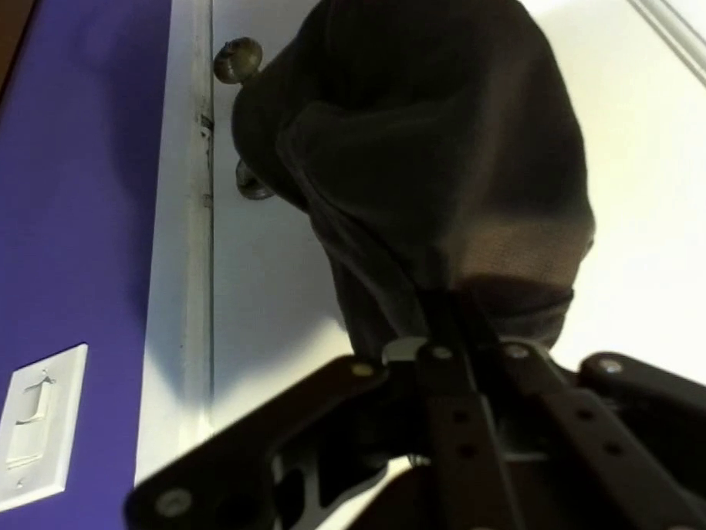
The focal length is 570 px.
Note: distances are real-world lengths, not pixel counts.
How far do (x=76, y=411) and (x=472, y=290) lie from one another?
40.1 cm

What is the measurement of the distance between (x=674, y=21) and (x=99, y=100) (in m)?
0.635

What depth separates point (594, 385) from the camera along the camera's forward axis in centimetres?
11.9

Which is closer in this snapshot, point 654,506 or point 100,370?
point 654,506

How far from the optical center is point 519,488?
0.089m

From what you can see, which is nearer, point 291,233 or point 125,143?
point 291,233

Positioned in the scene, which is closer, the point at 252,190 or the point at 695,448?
the point at 695,448

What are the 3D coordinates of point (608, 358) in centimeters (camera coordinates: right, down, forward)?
(5.5, 2.0, 12.4)

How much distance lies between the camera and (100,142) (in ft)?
2.181

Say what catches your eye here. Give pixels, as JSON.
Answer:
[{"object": "cap", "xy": [416, 132]}]

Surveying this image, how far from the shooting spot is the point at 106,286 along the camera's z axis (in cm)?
52.5

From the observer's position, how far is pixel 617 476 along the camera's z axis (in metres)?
0.083

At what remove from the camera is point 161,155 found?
580 millimetres

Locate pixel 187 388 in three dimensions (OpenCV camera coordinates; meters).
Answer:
(-0.124, 0.093, 0.424)

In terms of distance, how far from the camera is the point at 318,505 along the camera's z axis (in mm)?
109

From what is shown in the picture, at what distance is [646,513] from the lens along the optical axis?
0.243 ft

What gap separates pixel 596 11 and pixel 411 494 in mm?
506

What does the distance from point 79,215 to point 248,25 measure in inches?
11.58
